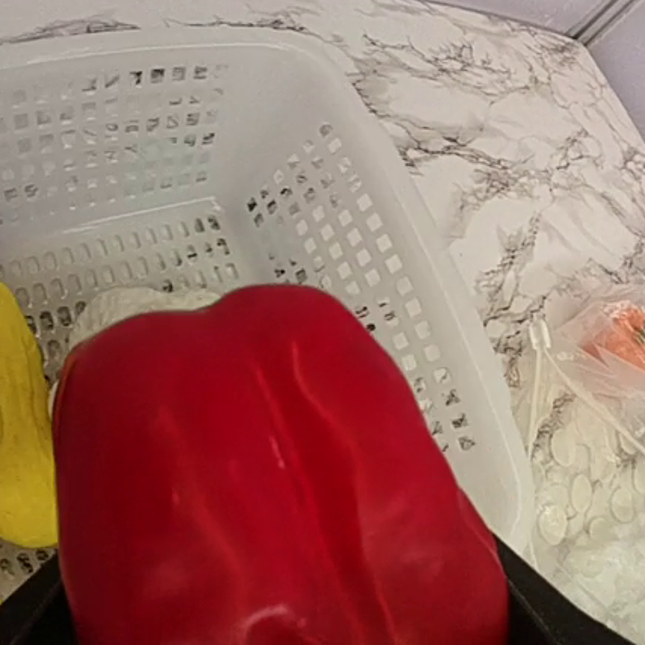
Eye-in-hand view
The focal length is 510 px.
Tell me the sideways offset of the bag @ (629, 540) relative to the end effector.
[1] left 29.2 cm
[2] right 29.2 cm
[2] right 29.2 cm
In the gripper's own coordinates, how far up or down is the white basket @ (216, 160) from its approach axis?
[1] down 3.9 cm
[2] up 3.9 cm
[2] up 3.9 cm
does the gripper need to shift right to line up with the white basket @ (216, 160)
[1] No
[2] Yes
[1] No
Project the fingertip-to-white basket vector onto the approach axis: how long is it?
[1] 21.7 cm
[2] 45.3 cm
[1] 21.7 cm
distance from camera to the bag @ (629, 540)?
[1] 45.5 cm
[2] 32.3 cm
[2] 32.3 cm
